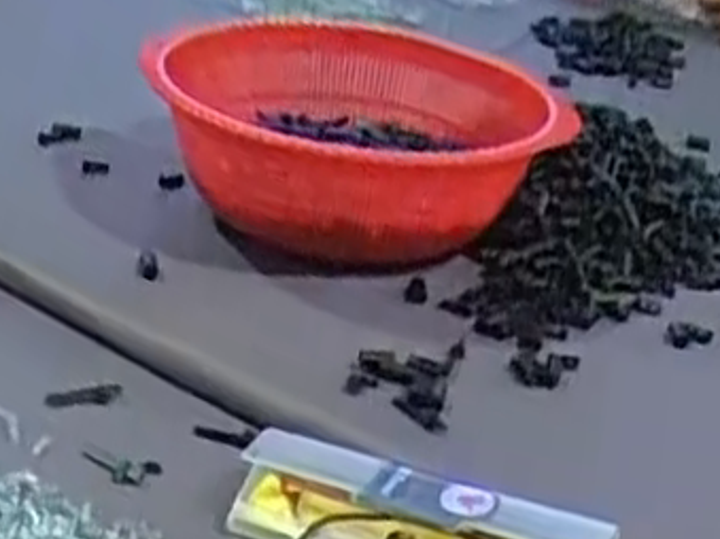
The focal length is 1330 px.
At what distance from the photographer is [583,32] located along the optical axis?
126.3cm

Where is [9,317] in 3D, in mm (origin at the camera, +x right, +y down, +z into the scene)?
(-186, 25, 707)

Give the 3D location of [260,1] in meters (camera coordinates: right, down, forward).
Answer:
(-0.095, -0.257, 1.290)

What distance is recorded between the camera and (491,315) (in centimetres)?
72.4

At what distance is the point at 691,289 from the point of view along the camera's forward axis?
0.783m

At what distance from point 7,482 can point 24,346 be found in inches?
5.72

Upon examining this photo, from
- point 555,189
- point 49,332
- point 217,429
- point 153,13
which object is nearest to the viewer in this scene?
point 217,429

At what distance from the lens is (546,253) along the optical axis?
2.526 ft

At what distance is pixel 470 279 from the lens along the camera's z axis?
75.2 centimetres

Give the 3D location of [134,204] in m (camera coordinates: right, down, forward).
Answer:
(-0.147, -0.042, 0.874)

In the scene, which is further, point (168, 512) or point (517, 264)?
point (517, 264)

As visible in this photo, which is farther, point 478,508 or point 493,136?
point 493,136

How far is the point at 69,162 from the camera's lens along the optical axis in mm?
876

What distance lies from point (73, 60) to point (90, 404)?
0.750 meters

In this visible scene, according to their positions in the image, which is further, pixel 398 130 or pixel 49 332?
pixel 398 130

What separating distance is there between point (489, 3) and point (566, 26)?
0.105 meters

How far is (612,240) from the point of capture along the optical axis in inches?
31.44

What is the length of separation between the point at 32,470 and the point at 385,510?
0.520 feet

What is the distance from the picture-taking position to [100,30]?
1.283 m

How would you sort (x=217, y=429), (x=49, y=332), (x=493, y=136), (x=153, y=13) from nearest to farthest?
(x=217, y=429)
(x=49, y=332)
(x=493, y=136)
(x=153, y=13)

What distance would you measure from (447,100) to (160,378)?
311 millimetres

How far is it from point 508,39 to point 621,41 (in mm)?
185

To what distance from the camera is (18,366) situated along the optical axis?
694mm
